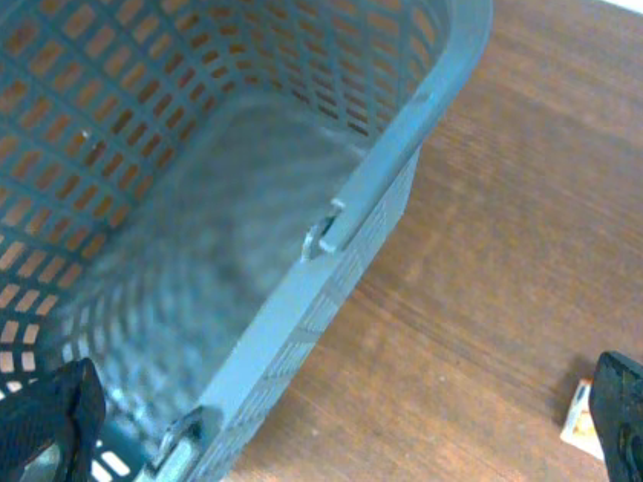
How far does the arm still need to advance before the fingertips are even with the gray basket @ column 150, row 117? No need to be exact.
The gray basket @ column 150, row 117 lies ahead of the gripper tips, along the gripper axis, by 38 cm.
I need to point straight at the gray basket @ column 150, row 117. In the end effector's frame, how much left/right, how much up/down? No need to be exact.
The in-plane displacement from the gripper axis to the gray basket @ column 150, row 117 amounts to 19 cm left and 6 cm down.
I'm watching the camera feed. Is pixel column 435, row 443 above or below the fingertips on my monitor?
In the picture, pixel column 435, row 443 is below the fingertips.
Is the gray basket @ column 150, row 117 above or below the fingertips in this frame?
In the frame, the gray basket @ column 150, row 117 is above the fingertips.
